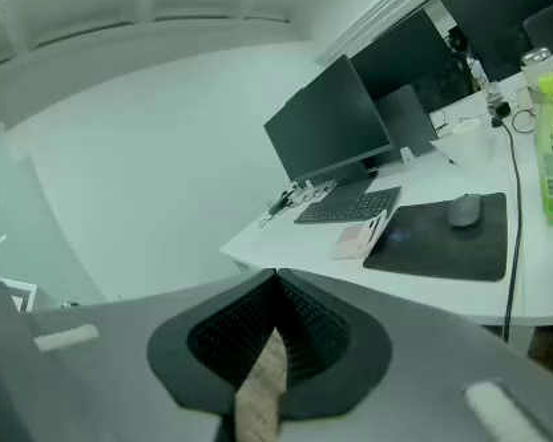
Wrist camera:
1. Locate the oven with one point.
Not in this picture
2. How much distance separates the camera from the spot at (273, 86), in m? Leave out the unit.
2.16
3. How far apart, point to point, are the keyboard at pixel (347, 205) and the spot at (181, 100), in m? Leave out the unit.
1.98
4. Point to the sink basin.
No sink basin in view
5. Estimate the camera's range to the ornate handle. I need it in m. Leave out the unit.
No ornate handle in this image
6. Let me check the distance from the spot at (222, 238) to the spot at (438, 217). I need it in m. Leave out the unit.
1.71
